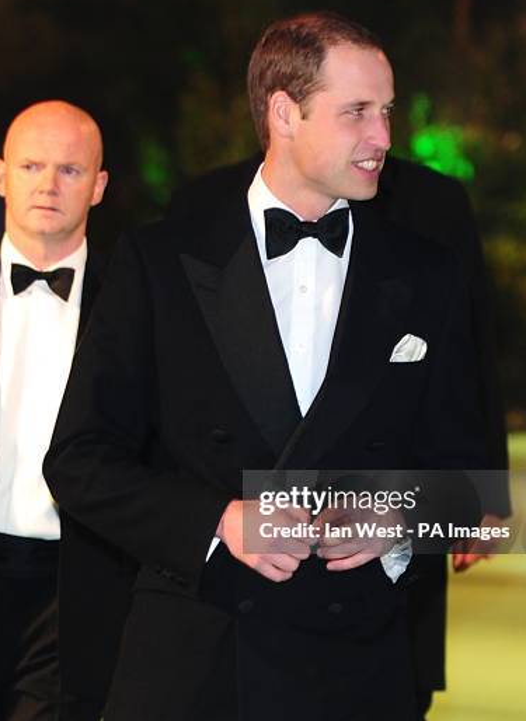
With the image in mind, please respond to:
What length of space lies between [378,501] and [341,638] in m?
0.28

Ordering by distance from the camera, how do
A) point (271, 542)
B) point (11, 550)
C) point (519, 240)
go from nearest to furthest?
point (271, 542) < point (11, 550) < point (519, 240)

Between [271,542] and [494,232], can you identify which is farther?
[494,232]

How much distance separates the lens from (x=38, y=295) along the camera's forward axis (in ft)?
28.9

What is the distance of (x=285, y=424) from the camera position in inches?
247

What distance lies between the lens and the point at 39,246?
8910 millimetres

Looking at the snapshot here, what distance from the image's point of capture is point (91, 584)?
809 cm

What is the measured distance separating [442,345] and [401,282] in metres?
0.14

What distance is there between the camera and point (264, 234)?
21.7ft

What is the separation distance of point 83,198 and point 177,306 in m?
2.54

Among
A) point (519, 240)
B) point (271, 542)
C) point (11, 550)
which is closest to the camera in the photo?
point (271, 542)

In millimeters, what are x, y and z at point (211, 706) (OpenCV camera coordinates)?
(-85, 566, 6230)

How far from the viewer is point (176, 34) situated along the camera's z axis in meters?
32.4

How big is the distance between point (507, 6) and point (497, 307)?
2629 millimetres

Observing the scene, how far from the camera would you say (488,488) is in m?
6.88

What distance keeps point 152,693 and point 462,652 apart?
8615 mm

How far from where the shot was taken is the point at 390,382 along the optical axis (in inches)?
254

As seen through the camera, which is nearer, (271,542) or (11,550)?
(271,542)

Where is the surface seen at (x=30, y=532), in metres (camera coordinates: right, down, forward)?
(-0.51, 0.38, 8.42)

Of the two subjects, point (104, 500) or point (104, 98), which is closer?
point (104, 500)

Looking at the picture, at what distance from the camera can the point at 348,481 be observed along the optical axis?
6151 mm

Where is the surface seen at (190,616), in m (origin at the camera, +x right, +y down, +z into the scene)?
(-0.12, 0.42, 6.30)

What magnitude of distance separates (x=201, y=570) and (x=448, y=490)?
21.1 inches
